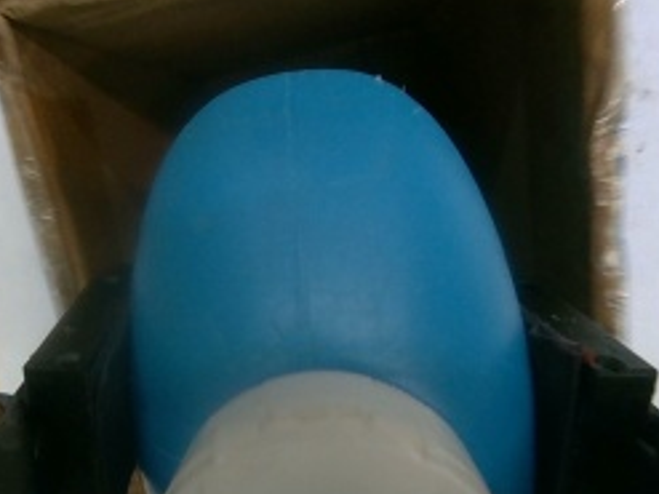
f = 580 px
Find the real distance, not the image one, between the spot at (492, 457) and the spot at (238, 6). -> About 13.0cm.
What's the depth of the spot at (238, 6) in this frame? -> About 15.7cm.
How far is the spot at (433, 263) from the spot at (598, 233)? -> About 5.8cm.
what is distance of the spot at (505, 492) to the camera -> About 8.2cm.
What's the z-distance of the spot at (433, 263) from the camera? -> About 8.3cm.
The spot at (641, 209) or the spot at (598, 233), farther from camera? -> The spot at (641, 209).
